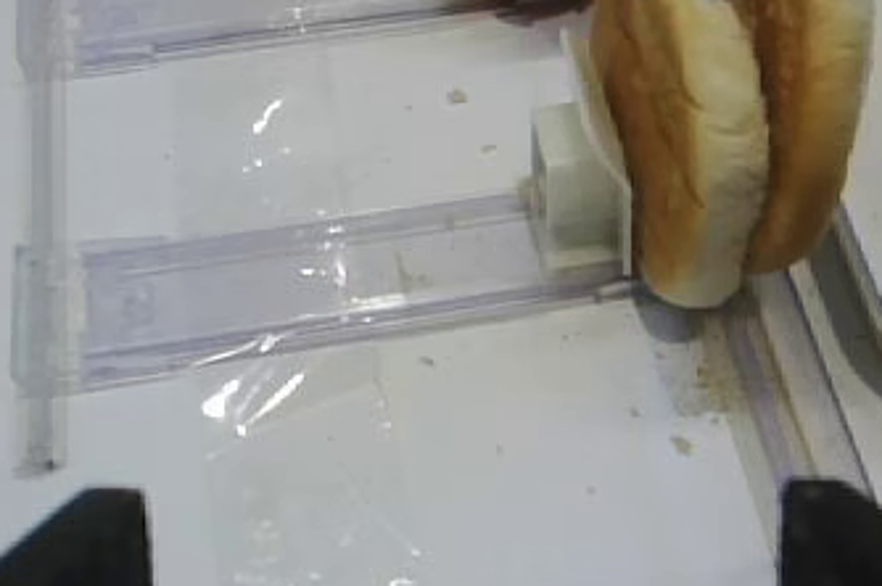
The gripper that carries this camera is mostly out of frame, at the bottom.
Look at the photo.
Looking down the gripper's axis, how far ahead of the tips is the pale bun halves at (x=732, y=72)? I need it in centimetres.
14.8 cm
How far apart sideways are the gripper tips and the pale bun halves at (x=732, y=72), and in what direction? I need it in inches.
2.1 in right
